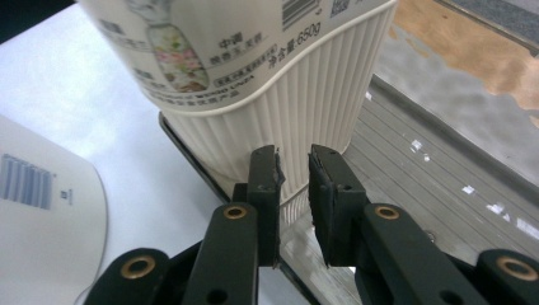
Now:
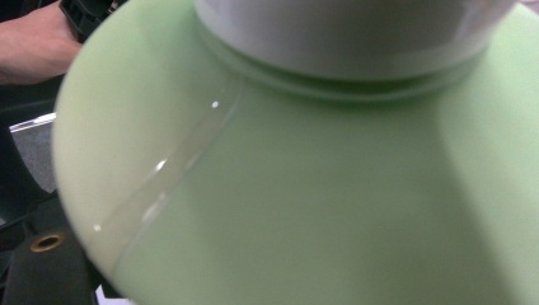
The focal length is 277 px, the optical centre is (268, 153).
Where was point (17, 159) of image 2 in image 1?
out of view
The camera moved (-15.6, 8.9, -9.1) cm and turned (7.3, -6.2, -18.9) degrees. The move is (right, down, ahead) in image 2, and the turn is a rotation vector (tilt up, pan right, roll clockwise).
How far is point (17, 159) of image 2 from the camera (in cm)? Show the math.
Same point in image 1: out of view, so can't triangulate
Depth ≈ 35.1 cm
